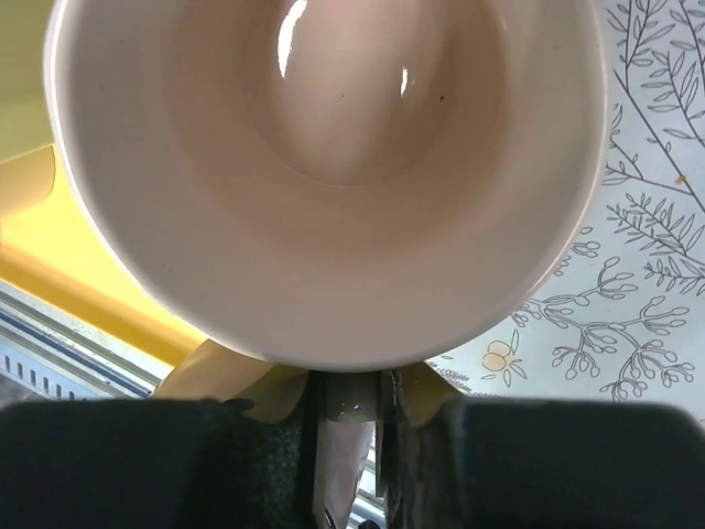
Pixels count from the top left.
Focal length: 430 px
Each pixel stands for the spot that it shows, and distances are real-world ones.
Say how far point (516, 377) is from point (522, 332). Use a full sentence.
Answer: From point (516, 377) to point (522, 332) it is 2.6cm.
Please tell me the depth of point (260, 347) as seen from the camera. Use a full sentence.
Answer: The distance between the lens and point (260, 347) is 8.5cm.
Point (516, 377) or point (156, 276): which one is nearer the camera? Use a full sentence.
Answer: The nearer to the camera, of point (516, 377) and point (156, 276), is point (156, 276).
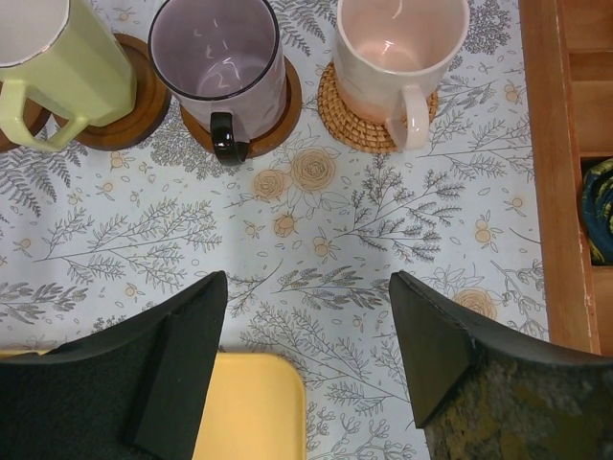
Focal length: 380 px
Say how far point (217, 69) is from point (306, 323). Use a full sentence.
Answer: From point (217, 69) to point (306, 323) it is 23.1cm.
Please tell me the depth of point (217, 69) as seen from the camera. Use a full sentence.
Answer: The distance between the lens and point (217, 69) is 32.3cm.
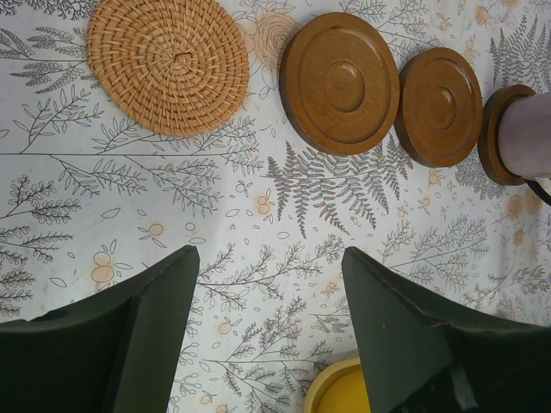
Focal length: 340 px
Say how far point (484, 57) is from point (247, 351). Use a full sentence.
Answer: From point (484, 57) to point (247, 351) it is 36.9cm.
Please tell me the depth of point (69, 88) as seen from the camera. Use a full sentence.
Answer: The distance between the lens and point (69, 88) is 19.4cm.
